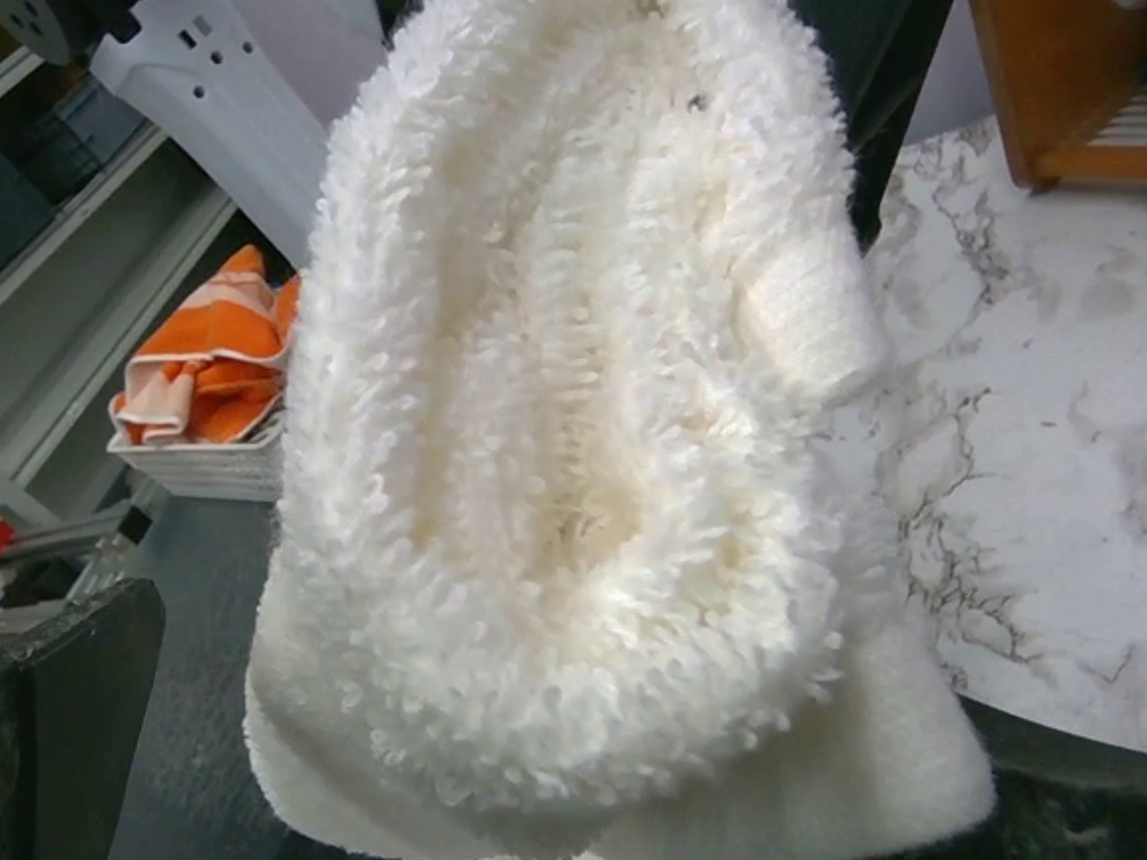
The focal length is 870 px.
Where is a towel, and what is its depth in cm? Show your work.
Position in the image: (200, 375)
Endpoints: (148, 445), (281, 288)
Size in the image = √((281 - 148)² + (445 - 288)²) = 206 px
True size ≈ 18.0 cm
Distance from the camera = focal length · true size / size in the image = 870 · 18.0 / 206 = 76.0 cm
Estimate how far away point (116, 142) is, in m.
2.369
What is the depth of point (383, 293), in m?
0.068
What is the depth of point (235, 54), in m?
0.402
